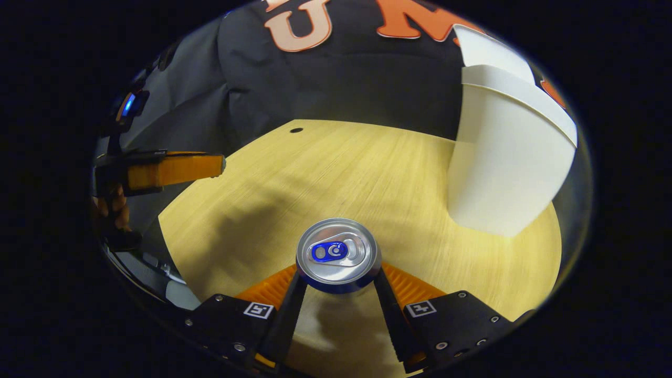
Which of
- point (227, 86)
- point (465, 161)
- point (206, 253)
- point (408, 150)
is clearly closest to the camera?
point (465, 161)

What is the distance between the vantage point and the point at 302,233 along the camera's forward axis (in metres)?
0.230

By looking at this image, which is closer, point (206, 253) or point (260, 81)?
point (206, 253)

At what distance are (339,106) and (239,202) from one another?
499mm

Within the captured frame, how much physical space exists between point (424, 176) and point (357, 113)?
1.249 feet

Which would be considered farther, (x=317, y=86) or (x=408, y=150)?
(x=317, y=86)

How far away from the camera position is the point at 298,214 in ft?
0.848

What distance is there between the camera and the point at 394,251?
0.193m

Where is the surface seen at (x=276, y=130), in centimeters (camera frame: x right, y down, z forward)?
(-24.6, -29.1, 60.5)

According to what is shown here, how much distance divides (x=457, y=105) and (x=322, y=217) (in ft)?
1.616

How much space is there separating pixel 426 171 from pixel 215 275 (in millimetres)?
438

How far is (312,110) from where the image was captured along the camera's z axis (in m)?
0.607

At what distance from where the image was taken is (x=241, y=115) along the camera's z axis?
21.51 inches

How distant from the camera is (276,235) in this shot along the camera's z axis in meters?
0.229

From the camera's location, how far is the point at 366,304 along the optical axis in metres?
0.144

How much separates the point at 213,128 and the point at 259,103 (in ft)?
0.886

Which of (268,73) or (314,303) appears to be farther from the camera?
(268,73)

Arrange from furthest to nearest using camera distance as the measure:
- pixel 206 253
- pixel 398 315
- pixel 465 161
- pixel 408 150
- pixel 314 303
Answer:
pixel 408 150
pixel 206 253
pixel 465 161
pixel 314 303
pixel 398 315

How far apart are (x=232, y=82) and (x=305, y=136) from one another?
44.5 centimetres

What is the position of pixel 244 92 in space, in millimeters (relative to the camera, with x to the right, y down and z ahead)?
(-372, -459, 477)

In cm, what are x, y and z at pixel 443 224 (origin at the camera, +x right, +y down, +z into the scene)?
(15.9, 5.2, 21.2)

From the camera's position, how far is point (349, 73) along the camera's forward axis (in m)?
0.398

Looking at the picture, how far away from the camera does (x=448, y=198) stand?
0.242 metres
